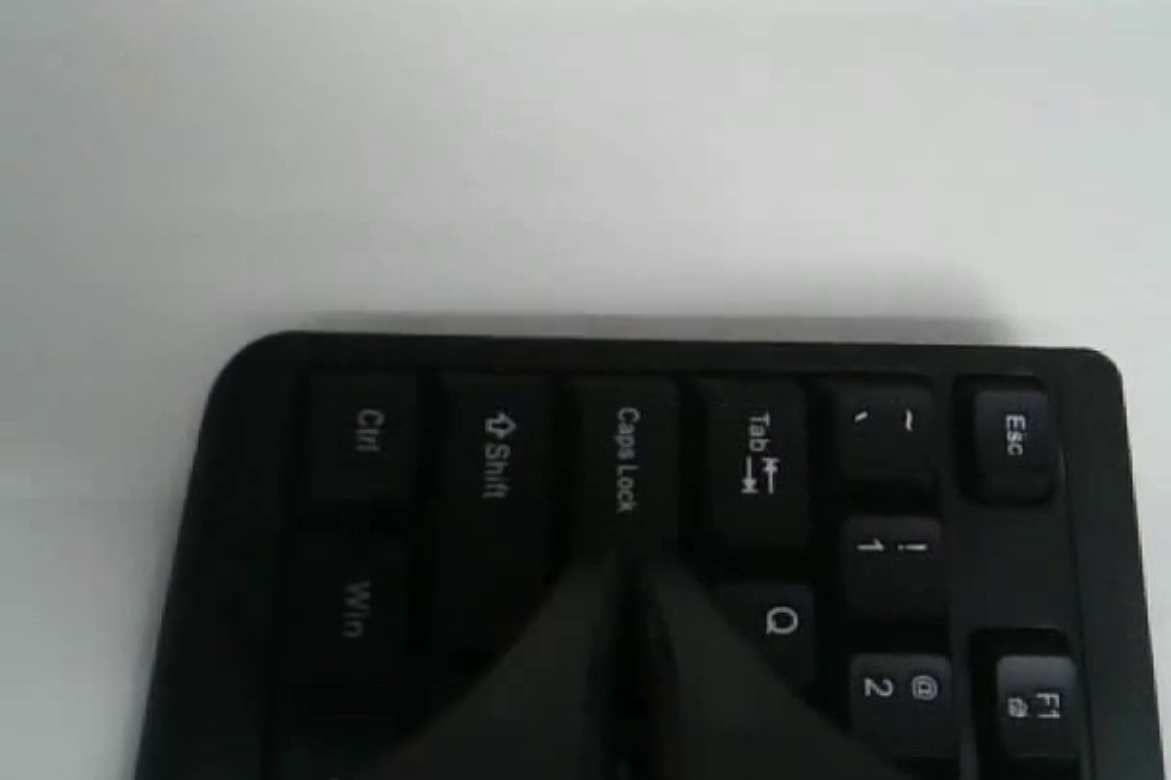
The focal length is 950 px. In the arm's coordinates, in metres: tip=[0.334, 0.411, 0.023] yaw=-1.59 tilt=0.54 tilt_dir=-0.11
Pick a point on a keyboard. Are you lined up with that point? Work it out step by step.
Keyboard: pixel (636, 476)
Where the gripper would land: (609, 644)
Error right in the picture ≈ 0.003 m
Error up in the picture ≈ 0.025 m
Picture right, in the arm's axes = (cos(yaw), sin(yaw)) = (cos(-1.59), sin(-1.59)) = (-0.019, -1.000)
Picture up, in the arm's axes = (-sin(yaw), cos(yaw)) = (1.000, -0.019)
Move = error right · picture right + error up · picture up = 0.003 · (-0.019, -1.000) + 0.025 · (1.000, -0.019) = (0.025, -0.003) m
Goal = tip + move = (0.334, 0.411) + (0.025, -0.003) = (0.359, 0.408) m
Length of the move = √(0.025² + (-0.003)²) = 0.025 m
Lined up (within 0.02 m)? 0.025 ≥ 0.02, so no
